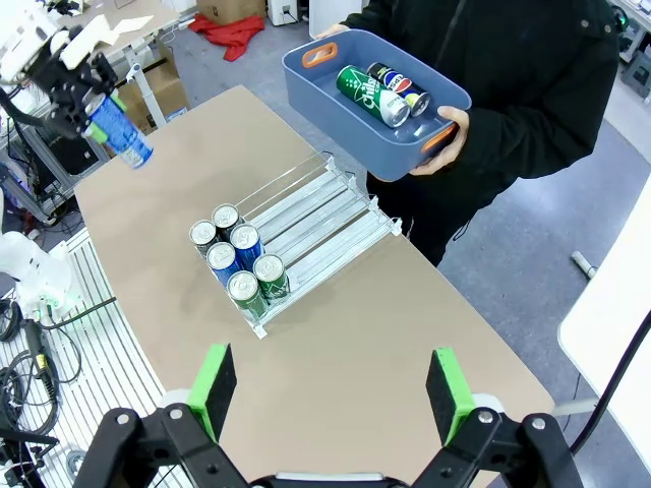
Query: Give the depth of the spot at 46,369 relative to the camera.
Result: It's 0.741 metres away.
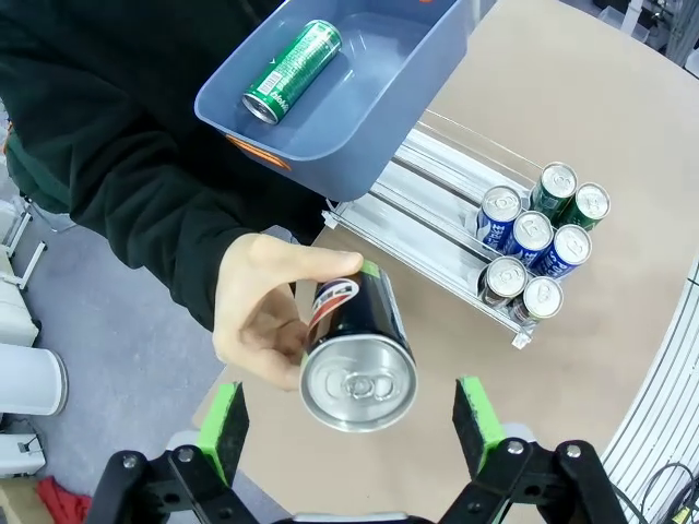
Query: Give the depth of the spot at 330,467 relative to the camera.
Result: It's 0.567 metres away.
